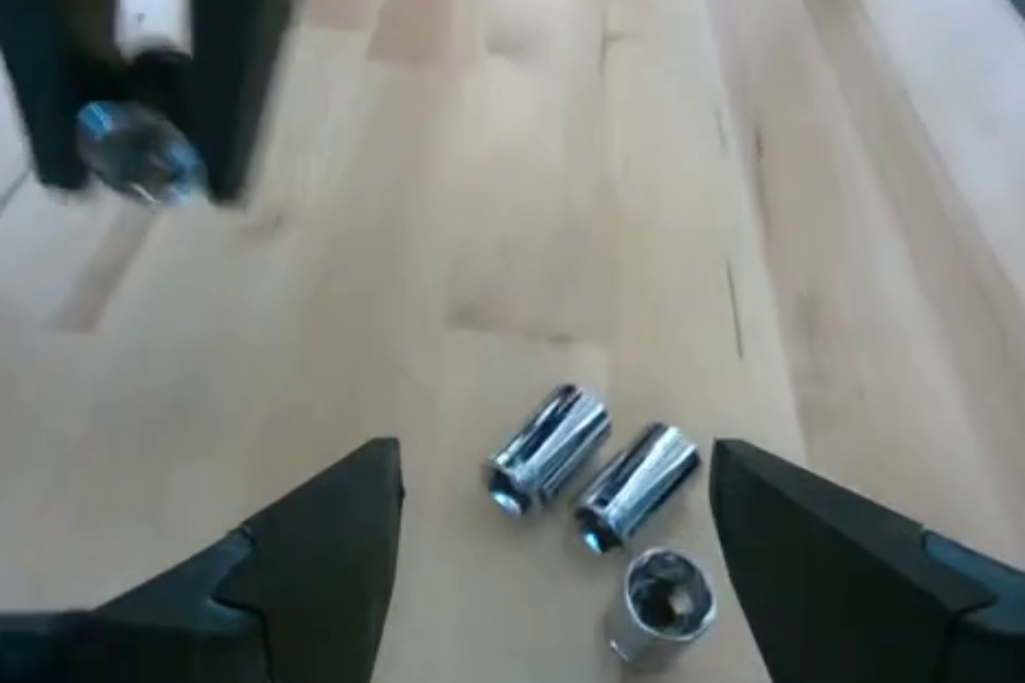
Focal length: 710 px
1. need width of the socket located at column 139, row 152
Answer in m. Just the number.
0.013
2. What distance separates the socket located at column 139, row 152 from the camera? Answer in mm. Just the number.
106
